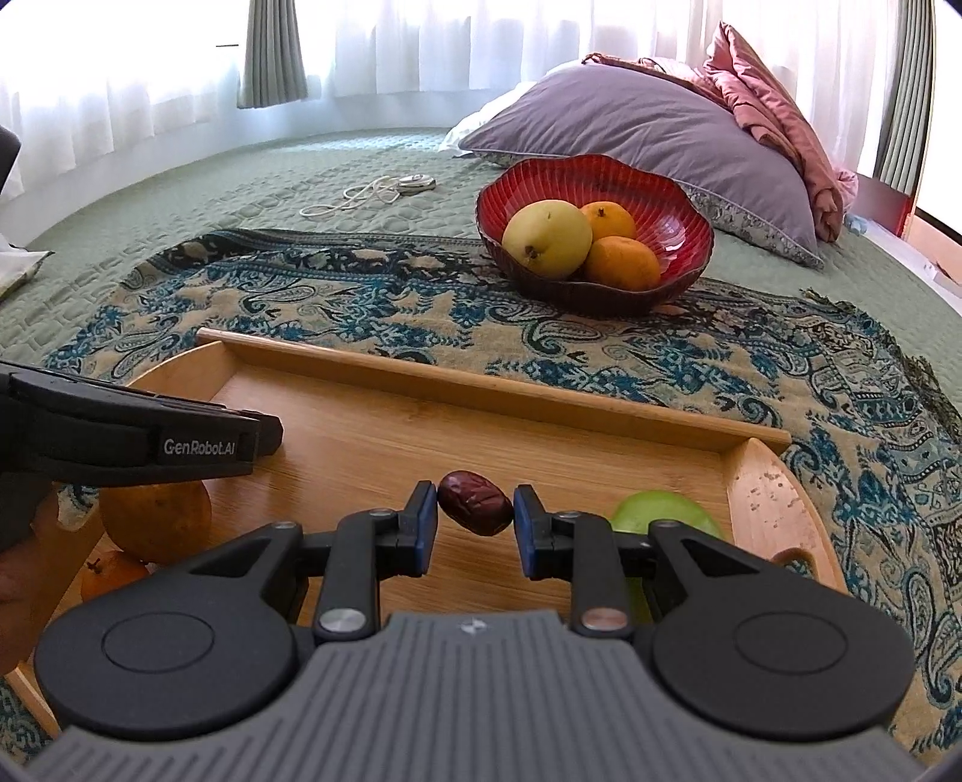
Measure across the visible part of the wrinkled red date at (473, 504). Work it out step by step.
Actual span ≈ 1.7 cm
Edges: (461, 525), (489, 480)
Span in the image = √((489 − 461)² + (525 − 480)²) = 53 px
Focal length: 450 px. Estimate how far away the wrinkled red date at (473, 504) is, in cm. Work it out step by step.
Depth = focal length × actual span / span in the image = 450 × 1.7 / 53 = 14.4 cm
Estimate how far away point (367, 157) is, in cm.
88.1
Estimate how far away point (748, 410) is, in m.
0.244
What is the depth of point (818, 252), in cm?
52.0
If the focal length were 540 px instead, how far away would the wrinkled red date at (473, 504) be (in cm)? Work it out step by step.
Depth = focal length × actual span / span in the image = 540 × 1.7 / 53 = 17.3 cm
